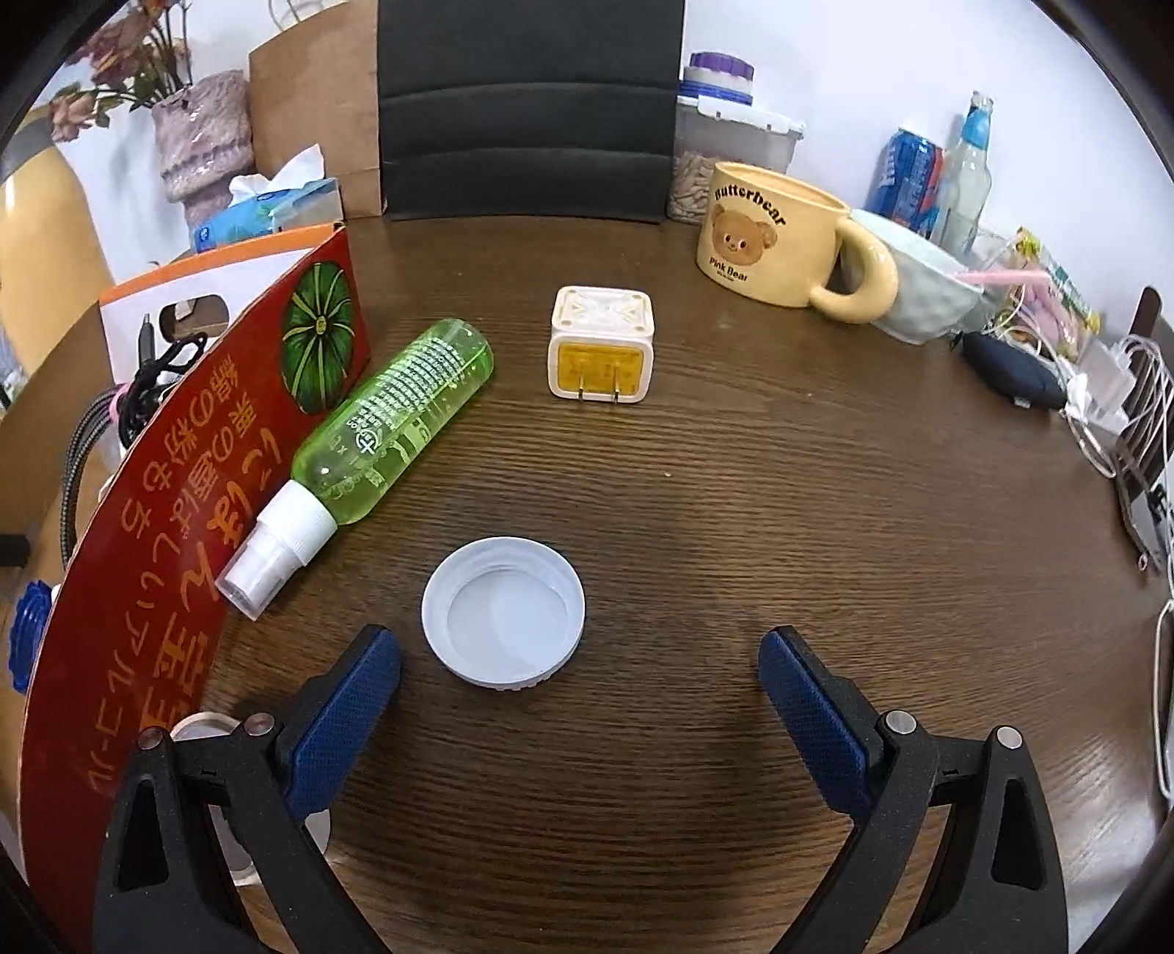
Operator: Going by the image alone, is the green spray bottle on the right or the left of the pale bowl at pixel column 924, row 293?
A. left B. right
Robot: A
Operator: Camera-relative depth: does the white lid move closer or farther to get to the pale bowl at pixel column 924, row 293?
A. farther B. closer
Robot: A
Operator: To reach the white lid in this image, which way should the green spray bottle go vertically?
A. down B. up
Robot: A
Operator: If we moved the bear mug instead of the camera, which way sideways would it need to go to be horizontally centred in the photo?
A. right B. left
Robot: B
Operator: In this wrist-camera shot, is the bear mug to the right or the left of the white lid?
A. left B. right
Robot: B
Operator: Along the camera's depth axis, is the green spray bottle farther or closer than the bear mug?
A. farther B. closer
Robot: B
Operator: Which direction on screen, down or up, brings the white lid to the bear mug?
A. down B. up
Robot: B
Operator: Is the white lid skinnier than 3 centimeters?
A. No B. Yes
Robot: A
